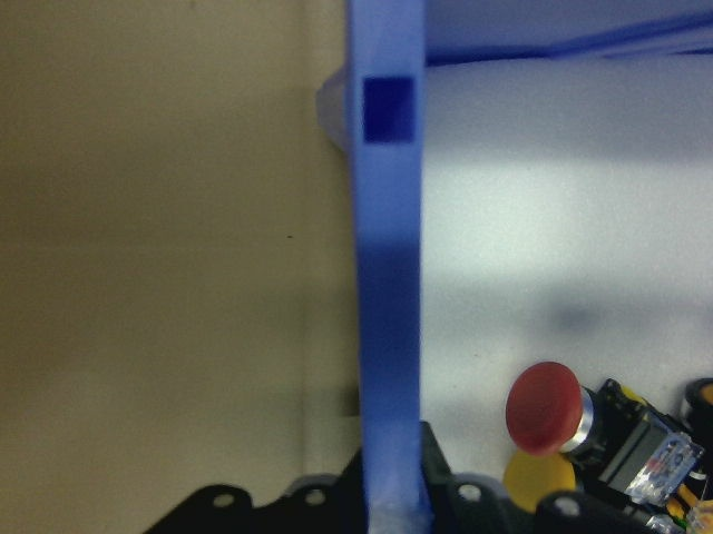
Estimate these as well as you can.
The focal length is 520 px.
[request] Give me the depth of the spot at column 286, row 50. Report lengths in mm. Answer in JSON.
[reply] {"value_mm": 225}
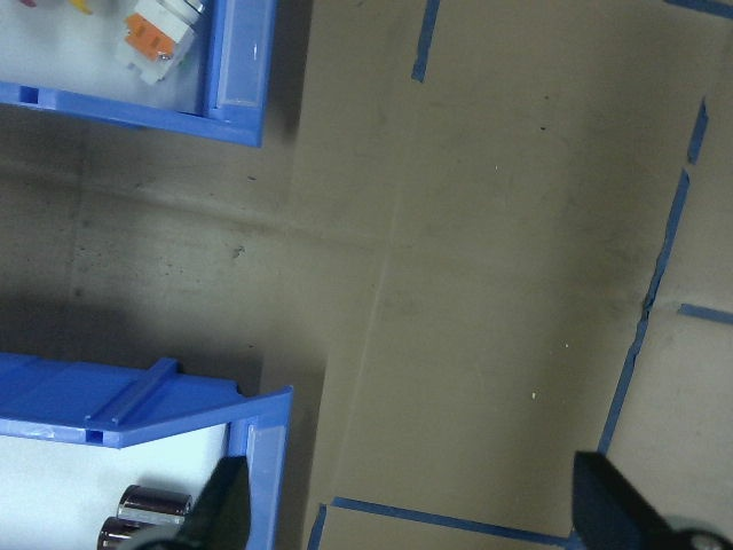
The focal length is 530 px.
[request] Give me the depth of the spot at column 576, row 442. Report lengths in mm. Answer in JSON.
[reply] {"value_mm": 482}
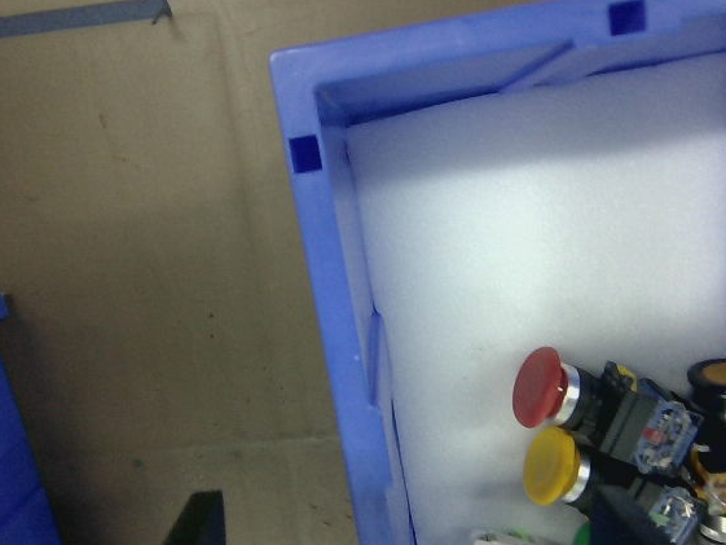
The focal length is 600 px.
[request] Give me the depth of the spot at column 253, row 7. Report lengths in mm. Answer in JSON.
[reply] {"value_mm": 293}
